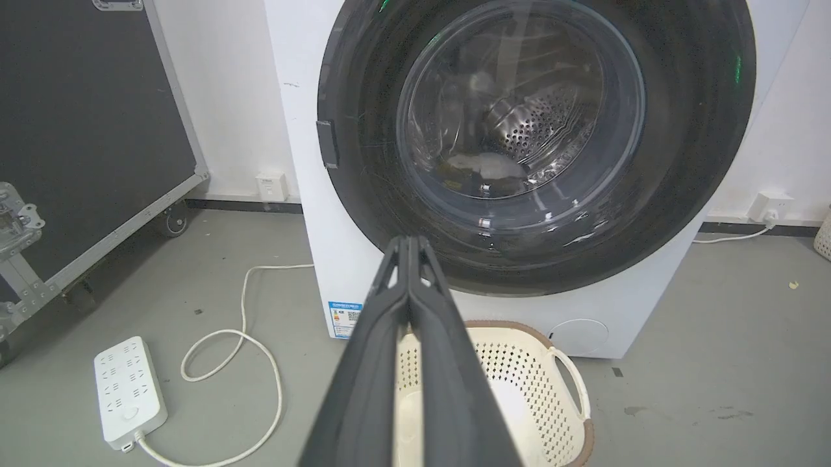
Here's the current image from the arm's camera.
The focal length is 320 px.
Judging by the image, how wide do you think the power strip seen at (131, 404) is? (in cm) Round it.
Roughly 11 cm.
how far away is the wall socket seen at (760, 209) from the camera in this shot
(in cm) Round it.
97 cm.
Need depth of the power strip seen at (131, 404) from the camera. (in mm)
The camera is 569 mm from the power strip seen at (131, 404).
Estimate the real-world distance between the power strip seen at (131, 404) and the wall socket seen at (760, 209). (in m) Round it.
About 1.75 m apart.
